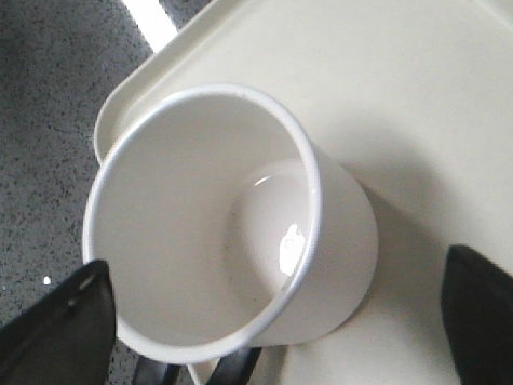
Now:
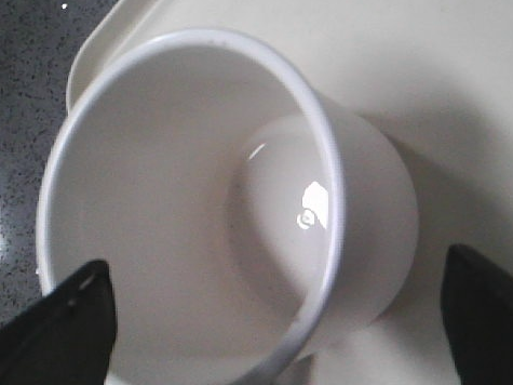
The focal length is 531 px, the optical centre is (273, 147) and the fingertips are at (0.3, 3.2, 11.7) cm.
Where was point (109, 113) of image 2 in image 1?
[148, 140]
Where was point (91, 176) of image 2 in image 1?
[126, 188]
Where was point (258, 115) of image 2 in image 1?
[258, 157]
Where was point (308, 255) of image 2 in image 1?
[285, 273]
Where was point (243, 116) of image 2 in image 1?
[247, 155]
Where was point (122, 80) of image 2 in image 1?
[162, 116]
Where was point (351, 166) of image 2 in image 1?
[329, 197]
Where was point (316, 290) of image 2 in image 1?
[288, 284]
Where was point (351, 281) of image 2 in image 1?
[319, 286]
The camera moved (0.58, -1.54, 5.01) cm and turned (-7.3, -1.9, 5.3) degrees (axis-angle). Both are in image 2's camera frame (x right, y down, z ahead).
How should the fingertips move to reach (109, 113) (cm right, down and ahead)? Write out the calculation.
Same point in image 1: (148, 140)
Lens distortion: small
Corrected for the turn = (148, 140) rotated by (7.3, 1.9, -5.3) degrees = (162, 83)
Disparity in x = 162 - 109 = 53 px
Pixels from centre = 162 - 273 = -111 px
Depth = (focal length * move right - pixels from centre * move ahead) / disparity = (531 * 0.58 - (-111) * 5.01) / 53 = (307.98 - (-556.11)) / 53 = 864.09 / 53 = 16.3 cm
Right of the camera = (x - centre x) * depth / focal length = (109 - 273) * 16.3 / 531 = -5.0 cm
Down from the camera = (y - centre y) * depth / focal length = (113 - 147) * 16.3 / 531 = -1.0 cm
Offset = (right, down, depth) - fingertips = (-5.0, -1.0, 16.3) - (0.3, 3.2, 11.7) = (-5.3, -4.2, 4.6) cm
Would closing now pinch that exact spot? no
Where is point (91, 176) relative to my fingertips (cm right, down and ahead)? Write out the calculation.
Same point in image 1: (126, 188)
Lens distortion: small
Corrected for the turn = (126, 188) rotated by (7.3, 1.9, -5.3) degrees = (146, 133)
Disparity in x = 146 - 91 = 55 px
Pixels from centre = 146 - 273 = -127 px
Depth = (focal length * move right - pixels from centre * move ahead) / disparity = (531 * 0.58 - (-127) * 5.01) / 55 = (307.98 - (-636.27)) / 55 = 944.25 / 55 = 17.2 cm
Right of the camera = (x - centre x) * depth / focal length = (91 - 273) * 17.2 / 531 = -5.9 cm
Down from the camera = (y - centre y) * depth / focal length = (176 - 147) * 17.2 / 531 = 0.9 cm
Offset = (right, down, depth) - fingertips = (-5.9, 0.9, 17.2) - (0.3, 3.2, 11.7) = (-6.2, -2.3, 5.5) cm
Would closing now pinch that exact spot? no
